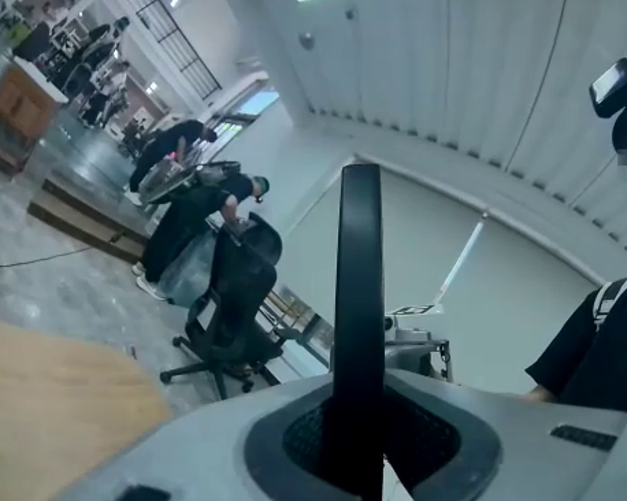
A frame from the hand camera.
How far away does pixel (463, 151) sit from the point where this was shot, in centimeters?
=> 161.8 centimeters
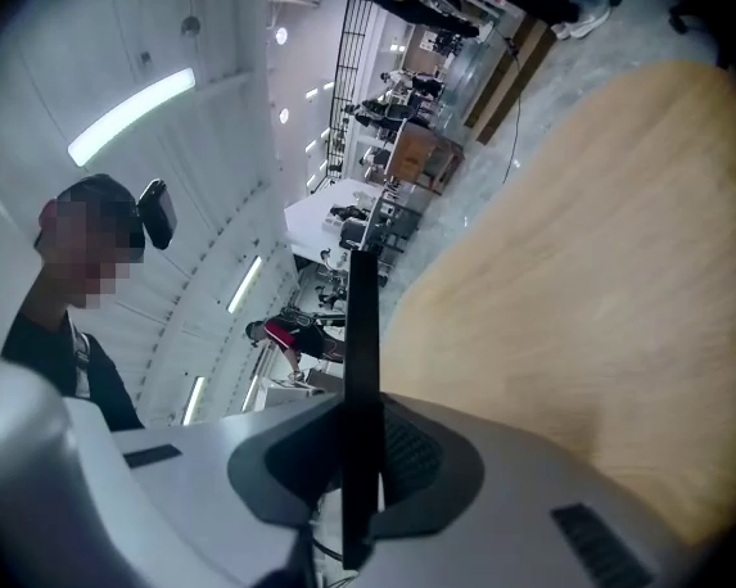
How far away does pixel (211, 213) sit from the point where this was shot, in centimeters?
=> 206.4 centimeters
